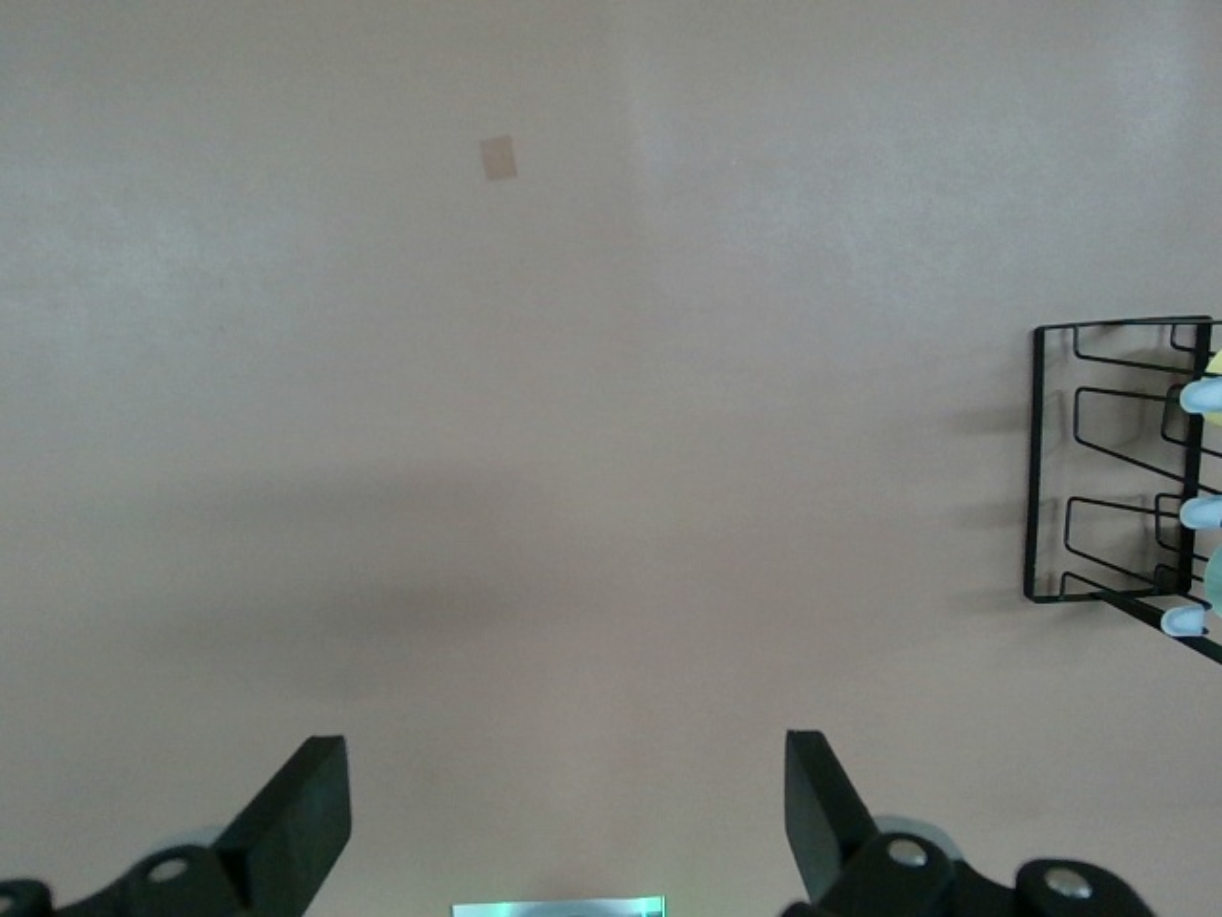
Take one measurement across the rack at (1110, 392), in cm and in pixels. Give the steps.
Actual span ~ 23.1 cm
Edge pixels: (1122, 319), (1122, 610)
Span in pixels = 610 - 319 = 291 px
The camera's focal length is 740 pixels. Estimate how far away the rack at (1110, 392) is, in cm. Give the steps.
Distance = focal length * actual span / span in pixels = 740 * 23.1 / 291 = 58.7 cm
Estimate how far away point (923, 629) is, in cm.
62.3
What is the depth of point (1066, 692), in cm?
63.3
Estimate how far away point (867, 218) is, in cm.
56.3
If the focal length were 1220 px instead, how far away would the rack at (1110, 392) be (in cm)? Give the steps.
Distance = focal length * actual span / span in pixels = 1220 * 23.1 / 291 = 96.8 cm
